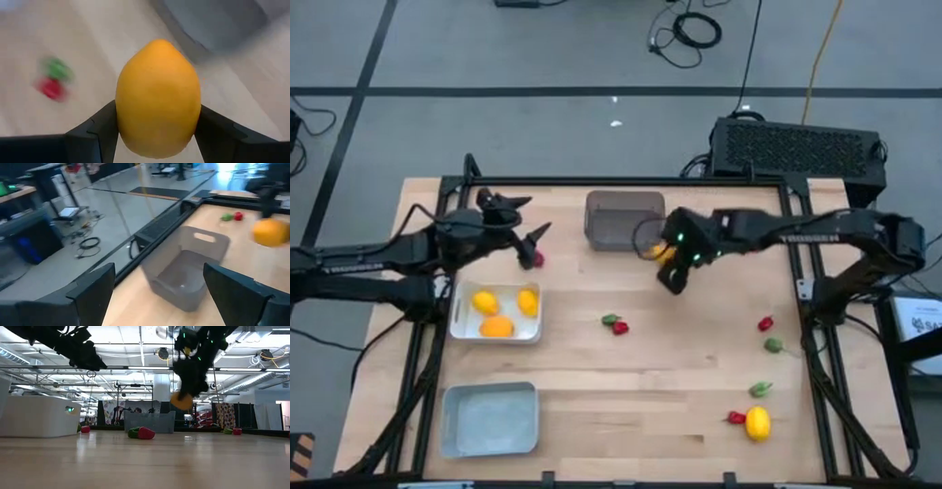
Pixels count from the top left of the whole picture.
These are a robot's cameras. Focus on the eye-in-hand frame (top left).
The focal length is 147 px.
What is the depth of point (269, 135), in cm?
18.5
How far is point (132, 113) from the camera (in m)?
0.076
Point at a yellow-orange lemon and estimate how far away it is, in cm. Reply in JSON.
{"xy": [157, 97], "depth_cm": 7.2}
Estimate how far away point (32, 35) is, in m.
0.253
